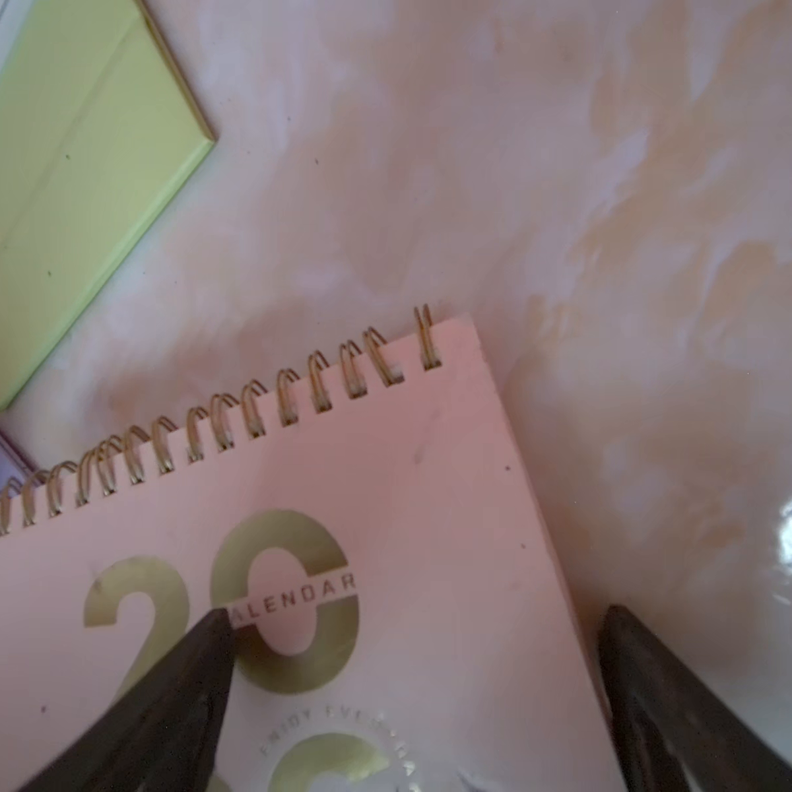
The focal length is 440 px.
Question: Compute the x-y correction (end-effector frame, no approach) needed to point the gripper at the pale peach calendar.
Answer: 0.7 inches left; 0.9 inches up

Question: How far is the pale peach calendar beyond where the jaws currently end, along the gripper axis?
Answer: 0.4 inches

